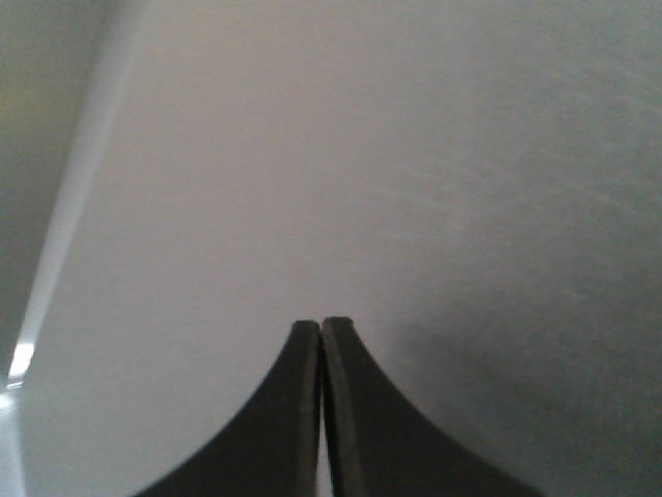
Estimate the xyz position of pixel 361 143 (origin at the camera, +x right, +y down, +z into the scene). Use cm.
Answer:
(1.4, -2.7, 16.0)

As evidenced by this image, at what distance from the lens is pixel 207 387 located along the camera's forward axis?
225 millimetres

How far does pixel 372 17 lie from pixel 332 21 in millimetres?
20

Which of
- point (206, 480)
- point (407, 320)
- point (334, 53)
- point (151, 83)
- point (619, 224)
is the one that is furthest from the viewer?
point (151, 83)

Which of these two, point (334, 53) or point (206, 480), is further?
point (334, 53)

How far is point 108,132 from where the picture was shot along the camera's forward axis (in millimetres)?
332

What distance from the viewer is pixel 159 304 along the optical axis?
283mm

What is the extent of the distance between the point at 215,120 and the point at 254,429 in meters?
0.19

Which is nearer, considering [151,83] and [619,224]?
[619,224]

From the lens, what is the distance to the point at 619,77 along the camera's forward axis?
0.10 m

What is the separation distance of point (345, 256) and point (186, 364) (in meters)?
0.12

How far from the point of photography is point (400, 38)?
0.497 ft

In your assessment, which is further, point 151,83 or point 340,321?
point 151,83

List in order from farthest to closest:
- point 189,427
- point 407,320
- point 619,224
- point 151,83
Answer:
1. point 151,83
2. point 189,427
3. point 407,320
4. point 619,224

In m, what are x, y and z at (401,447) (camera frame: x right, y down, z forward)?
(0.011, 0.029, 0.067)

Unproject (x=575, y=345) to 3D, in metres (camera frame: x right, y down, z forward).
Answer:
(0.053, 0.023, 0.104)

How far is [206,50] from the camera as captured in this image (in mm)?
252

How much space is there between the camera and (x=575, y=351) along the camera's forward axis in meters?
0.10

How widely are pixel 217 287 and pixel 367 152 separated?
0.10 meters

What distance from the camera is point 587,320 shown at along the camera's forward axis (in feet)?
0.34

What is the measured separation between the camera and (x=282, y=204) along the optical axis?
0.628 ft

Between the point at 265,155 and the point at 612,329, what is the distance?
141 millimetres

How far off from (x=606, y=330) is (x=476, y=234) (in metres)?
0.04
